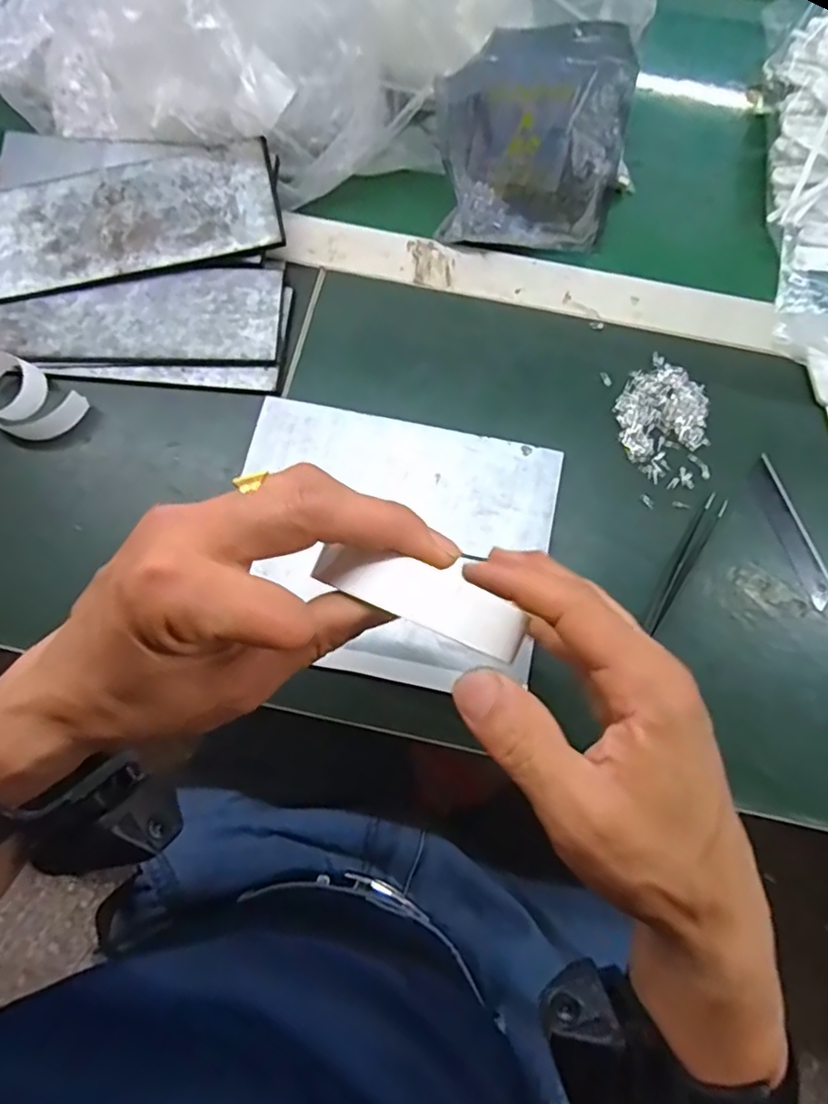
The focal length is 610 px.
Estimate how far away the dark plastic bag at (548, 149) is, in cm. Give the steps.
Endpoints: (541, 26), (541, 251)
Actual size ≈ 14.6 cm
Apparent size = 251 - 26 = 225 px
Distance = focal length * actual size / apparent size = 610 * 14.6 / 225 = 39.6 cm
